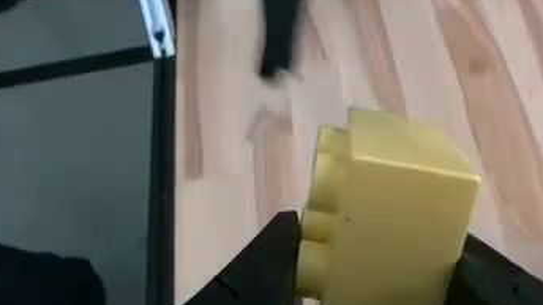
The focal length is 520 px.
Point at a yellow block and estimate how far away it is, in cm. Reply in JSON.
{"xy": [396, 179], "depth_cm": 7.8}
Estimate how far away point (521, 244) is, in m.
0.34
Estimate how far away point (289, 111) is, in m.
0.42
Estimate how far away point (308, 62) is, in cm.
43.8
